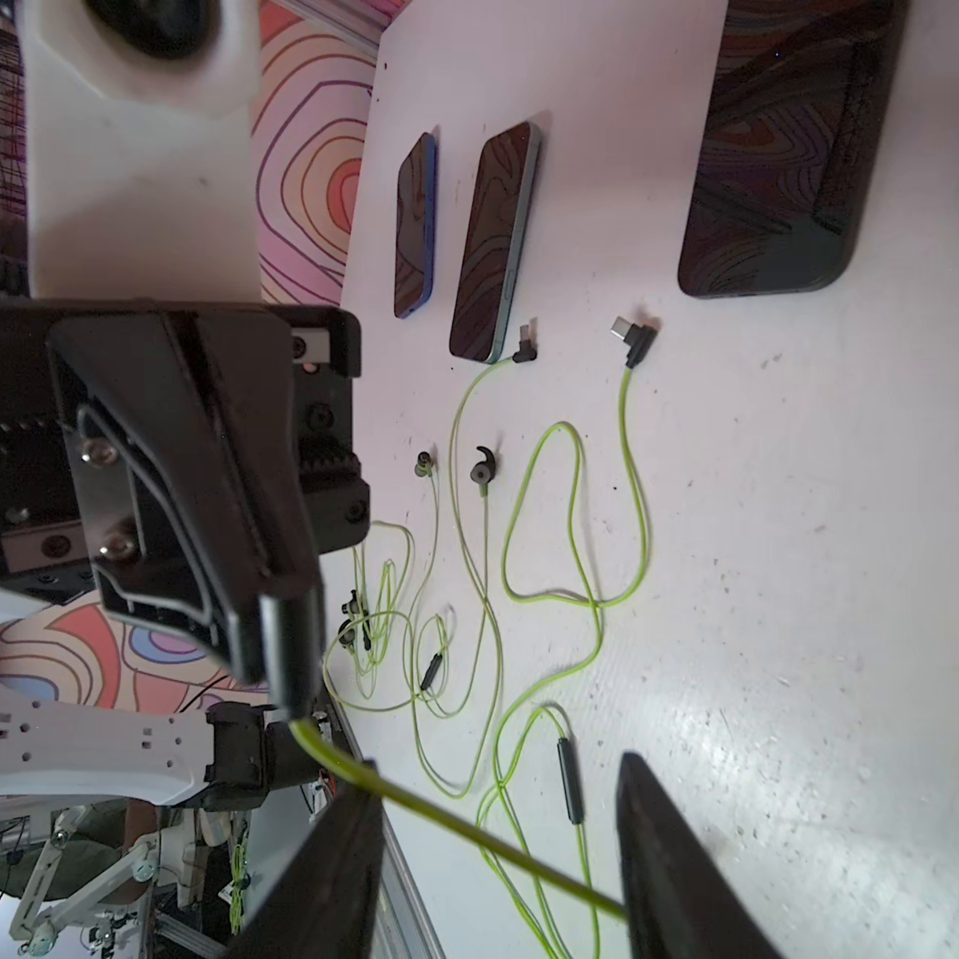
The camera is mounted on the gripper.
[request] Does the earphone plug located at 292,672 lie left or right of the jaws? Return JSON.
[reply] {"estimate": "left"}
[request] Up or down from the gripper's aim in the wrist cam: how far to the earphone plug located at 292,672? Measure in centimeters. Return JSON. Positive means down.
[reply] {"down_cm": -2.0}
